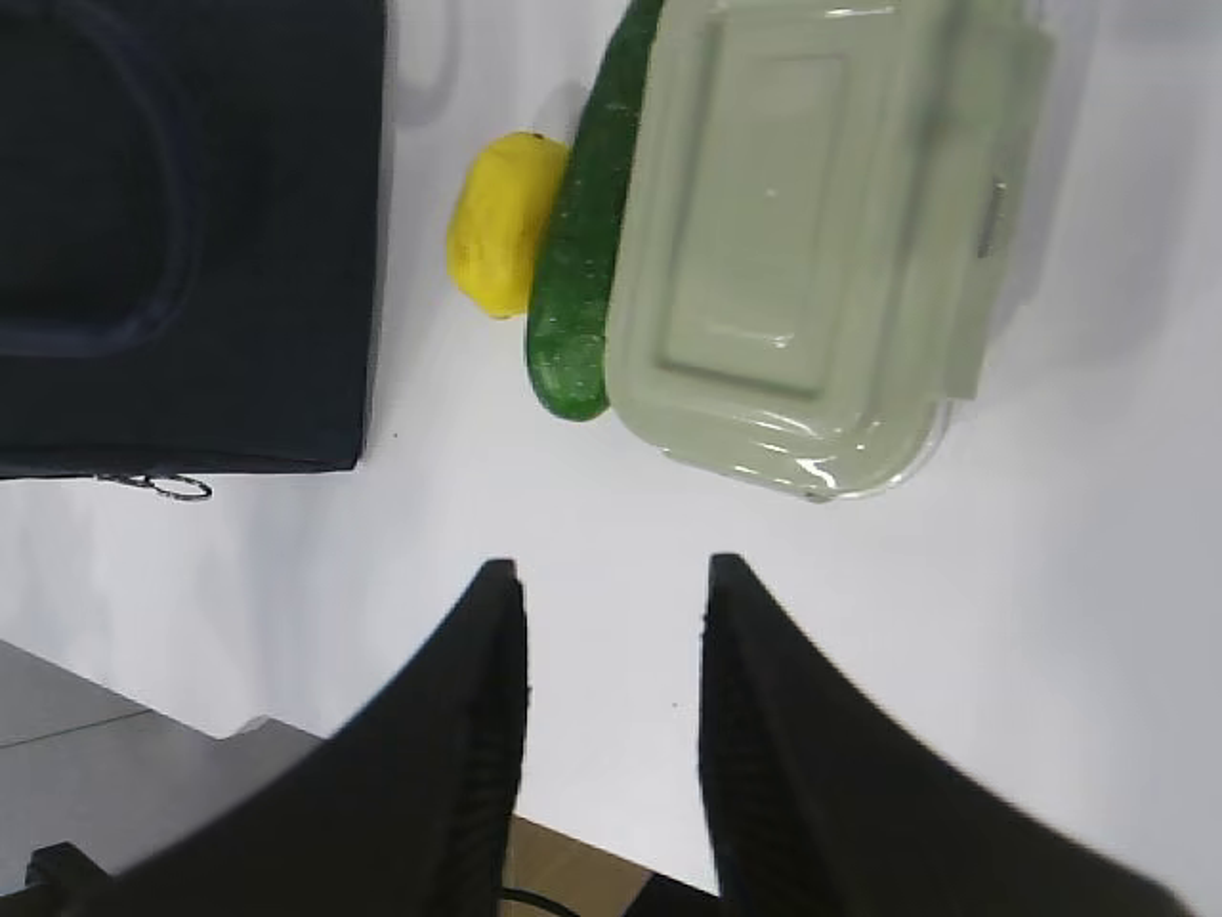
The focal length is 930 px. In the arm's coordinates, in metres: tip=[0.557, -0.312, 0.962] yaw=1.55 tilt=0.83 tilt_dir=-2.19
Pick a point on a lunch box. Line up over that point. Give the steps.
Lunch box: pixel (812, 230)
Where the gripper would land: (1032, 514)
Offset right in the picture ≈ -0.032 m
Offset up in the picture ≈ 0.072 m
Picture right, in the arm's axes = (cos(yaw), sin(yaw)) = (cos(1.55), sin(1.55)) = (0.021, 1.000)
Picture up, in the arm's axes = (-sin(yaw), cos(yaw)) = (-1.000, 0.021)
Move = offset right · picture right + offset up · picture up = -0.032 · (0.021, 1.000) + 0.072 · (-1.000, 0.021) = (-0.073, -0.030) m
New position = tip + move = (0.557, -0.312) + (-0.073, -0.030) = (0.484, -0.342) m
Distance to move = √((-0.073)² + (-0.030)²) = 0.079 m
Lined up to begin with (within 0.02 m)? 0.079 ≥ 0.02, so no
